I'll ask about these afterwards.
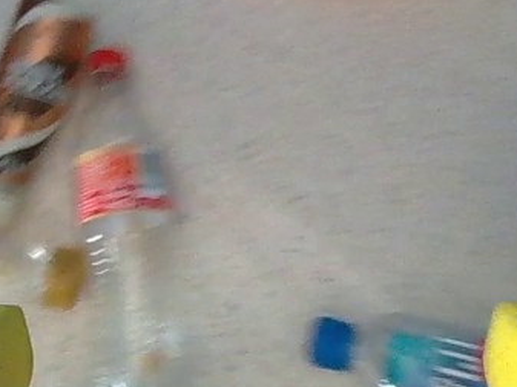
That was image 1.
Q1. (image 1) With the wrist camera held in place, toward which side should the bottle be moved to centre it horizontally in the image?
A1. left

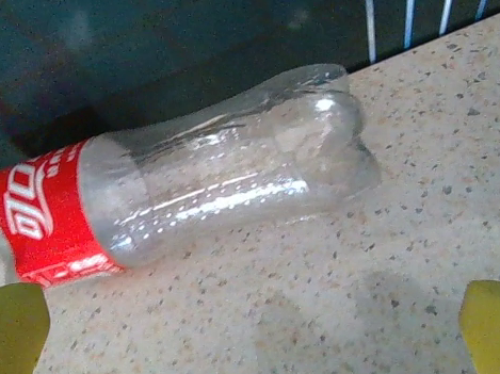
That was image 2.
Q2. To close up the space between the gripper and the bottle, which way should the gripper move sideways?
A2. left

